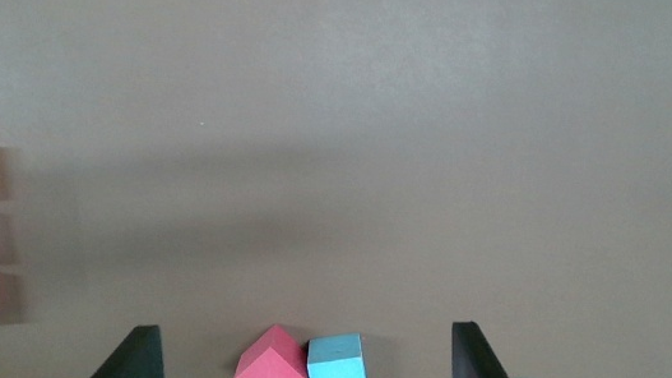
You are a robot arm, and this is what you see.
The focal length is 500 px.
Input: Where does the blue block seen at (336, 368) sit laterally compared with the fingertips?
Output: 0.9 cm right, more or less.
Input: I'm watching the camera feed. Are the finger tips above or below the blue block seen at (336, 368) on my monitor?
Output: The finger tips appear above the blue block seen at (336, 368) in the image.
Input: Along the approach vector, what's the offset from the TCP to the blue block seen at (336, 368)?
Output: I'd say 36.2 cm.
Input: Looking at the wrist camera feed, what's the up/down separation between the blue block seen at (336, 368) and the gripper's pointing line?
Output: Jog 22.7 cm down.
